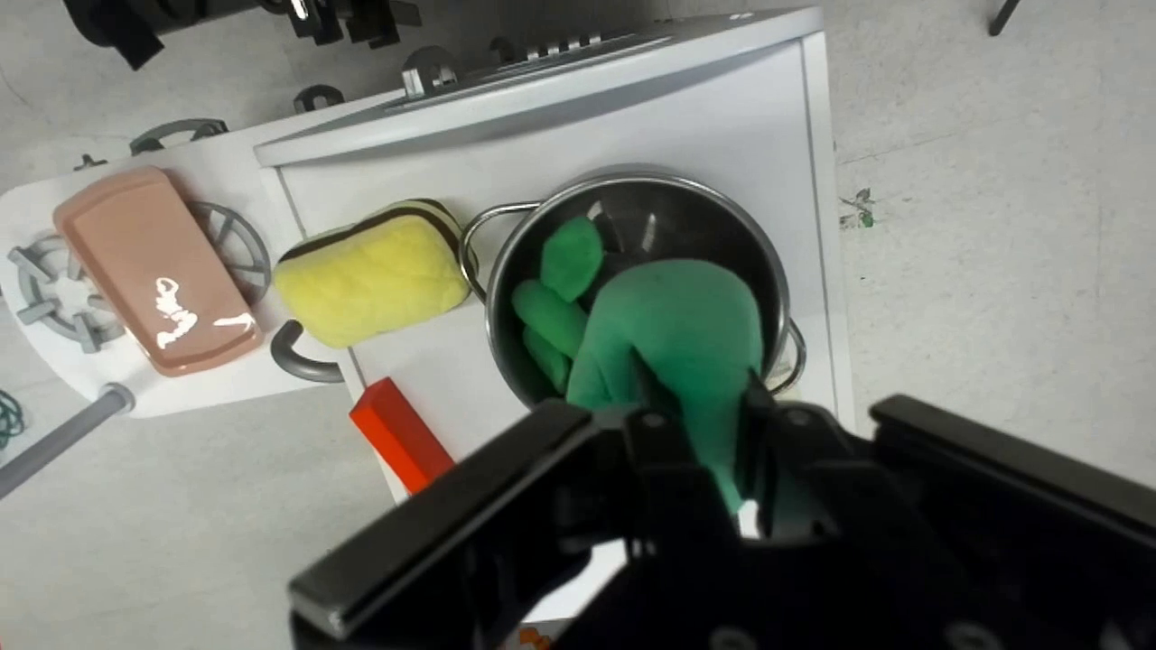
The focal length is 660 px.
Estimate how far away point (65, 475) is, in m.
1.45
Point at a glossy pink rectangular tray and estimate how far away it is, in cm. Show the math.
Pixel: (148, 263)
Edge pixels: (101, 179), (216, 368)
Size in the image = sqrt((216 - 101)^2 + (368 - 179)^2) = 221 px
Actual size: about 22.8 cm
Distance = focal length * actual size / size in the image = 660 * 22.8 / 221 = 68.1 cm
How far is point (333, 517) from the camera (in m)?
1.45
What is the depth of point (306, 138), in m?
0.28
